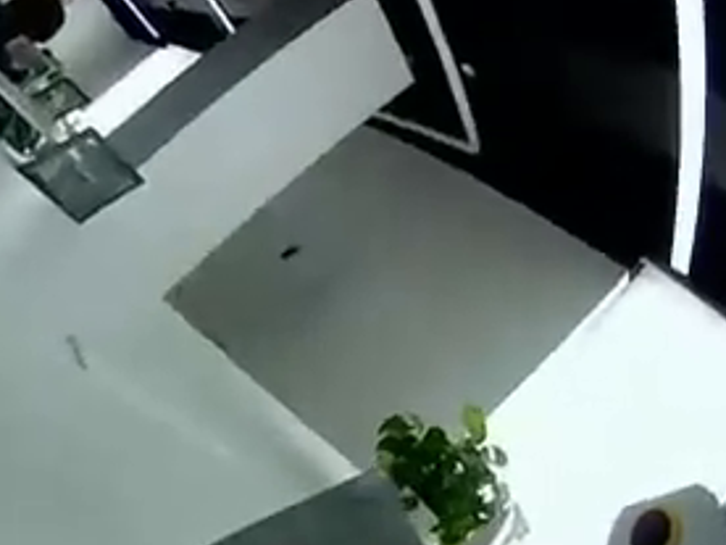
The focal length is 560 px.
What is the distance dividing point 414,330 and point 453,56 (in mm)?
1638

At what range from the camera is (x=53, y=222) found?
808 mm

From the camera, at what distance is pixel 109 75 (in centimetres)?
565.3

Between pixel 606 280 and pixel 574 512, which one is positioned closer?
pixel 574 512

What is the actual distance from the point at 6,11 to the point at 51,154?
2.15 m

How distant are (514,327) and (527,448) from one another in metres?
0.68

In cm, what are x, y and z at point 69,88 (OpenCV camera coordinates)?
(-192.2, -135.7, 329.2)

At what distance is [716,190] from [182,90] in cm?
290.6

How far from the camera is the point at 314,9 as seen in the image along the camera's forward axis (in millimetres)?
3041

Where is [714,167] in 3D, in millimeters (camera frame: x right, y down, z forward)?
(1709, -588, 2280)

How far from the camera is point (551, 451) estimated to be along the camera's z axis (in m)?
2.56

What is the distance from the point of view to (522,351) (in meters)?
2.89

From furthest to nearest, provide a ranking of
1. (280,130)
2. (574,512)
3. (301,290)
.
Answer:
(301,290), (280,130), (574,512)

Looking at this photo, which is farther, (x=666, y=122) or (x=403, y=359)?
(x=403, y=359)

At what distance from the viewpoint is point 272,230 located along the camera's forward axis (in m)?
4.01

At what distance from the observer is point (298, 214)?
404.1cm

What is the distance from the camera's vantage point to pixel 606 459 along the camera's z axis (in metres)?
2.44

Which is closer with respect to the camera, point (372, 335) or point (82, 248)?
point (82, 248)

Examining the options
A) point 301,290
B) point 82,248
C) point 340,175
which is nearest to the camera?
point 82,248

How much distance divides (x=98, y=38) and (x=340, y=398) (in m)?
4.96

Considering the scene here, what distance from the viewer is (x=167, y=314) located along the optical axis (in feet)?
3.49

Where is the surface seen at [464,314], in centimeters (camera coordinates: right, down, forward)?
(57.9, 22.6, 313.4)

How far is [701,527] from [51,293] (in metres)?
0.60
